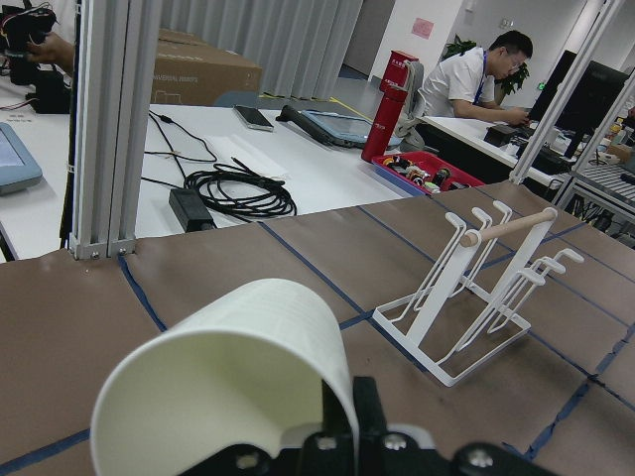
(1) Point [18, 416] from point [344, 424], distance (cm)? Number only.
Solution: 34.9
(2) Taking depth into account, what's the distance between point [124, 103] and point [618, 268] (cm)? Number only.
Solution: 107.1
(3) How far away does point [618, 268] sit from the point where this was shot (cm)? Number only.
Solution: 104.3
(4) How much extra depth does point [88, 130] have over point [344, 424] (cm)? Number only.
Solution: 31.7
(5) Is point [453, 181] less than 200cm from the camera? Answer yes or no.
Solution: yes
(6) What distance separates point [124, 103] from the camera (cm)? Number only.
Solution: 44.7
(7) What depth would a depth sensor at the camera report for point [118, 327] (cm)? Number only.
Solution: 46.4
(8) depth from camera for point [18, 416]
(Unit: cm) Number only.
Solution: 36.0
